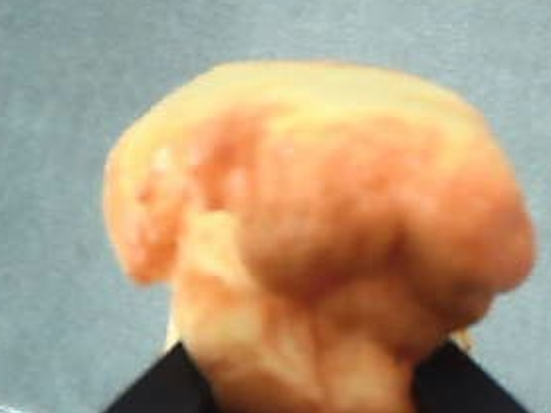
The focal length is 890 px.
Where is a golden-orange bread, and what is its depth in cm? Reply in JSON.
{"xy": [330, 215], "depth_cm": 8.6}
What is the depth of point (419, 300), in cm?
9.2
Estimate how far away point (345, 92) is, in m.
0.099
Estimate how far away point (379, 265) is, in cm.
8.9
